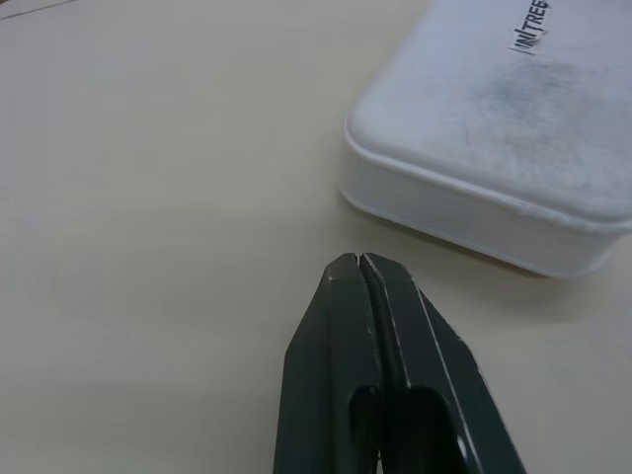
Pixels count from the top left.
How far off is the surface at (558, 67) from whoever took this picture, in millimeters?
121 millimeters
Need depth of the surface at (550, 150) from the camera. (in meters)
0.101 meters
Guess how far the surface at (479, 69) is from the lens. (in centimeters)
12.1 centimeters
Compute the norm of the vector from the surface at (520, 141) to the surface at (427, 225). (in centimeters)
3.4 centimeters
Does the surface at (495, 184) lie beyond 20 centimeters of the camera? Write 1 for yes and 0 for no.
0
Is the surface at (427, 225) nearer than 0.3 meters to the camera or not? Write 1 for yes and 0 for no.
1
